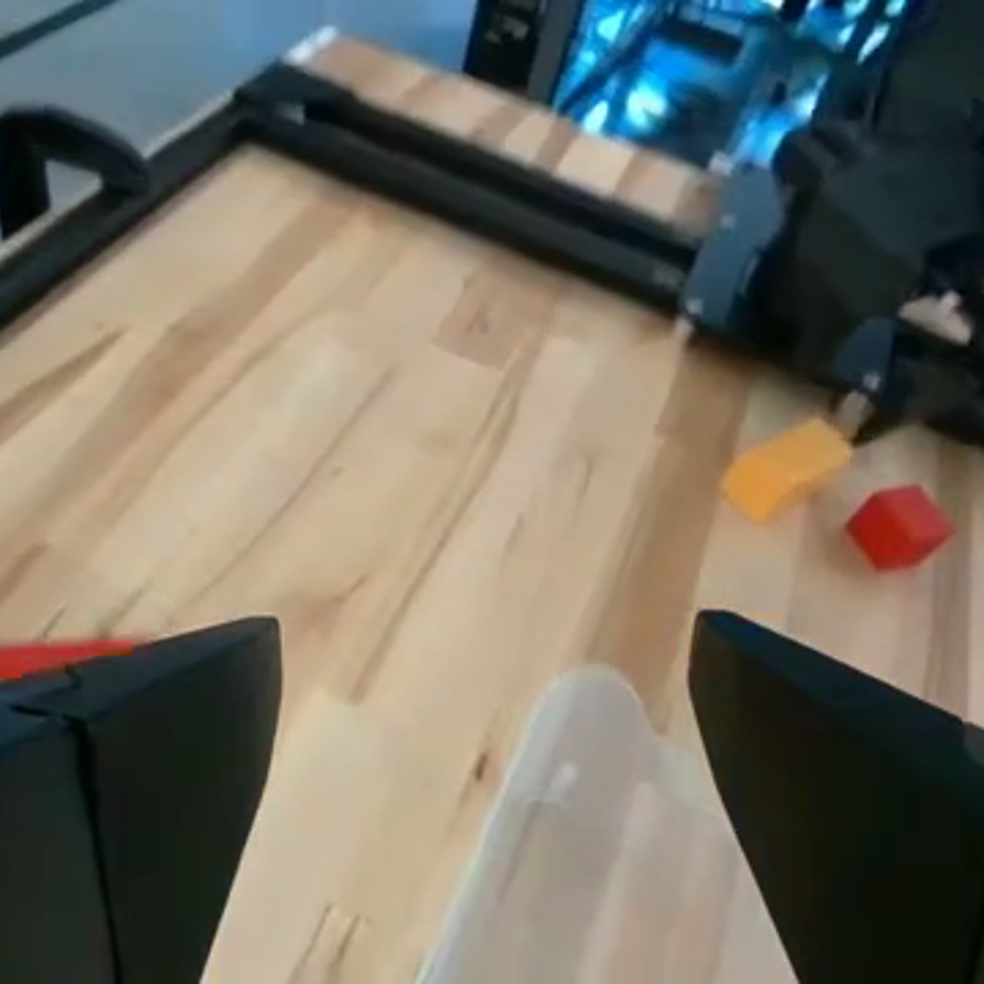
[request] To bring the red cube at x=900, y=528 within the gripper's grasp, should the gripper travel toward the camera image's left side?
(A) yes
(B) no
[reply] (B) no
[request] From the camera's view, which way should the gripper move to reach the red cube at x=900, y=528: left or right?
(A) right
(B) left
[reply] (A) right
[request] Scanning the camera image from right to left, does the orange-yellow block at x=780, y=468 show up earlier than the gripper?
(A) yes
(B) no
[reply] (A) yes
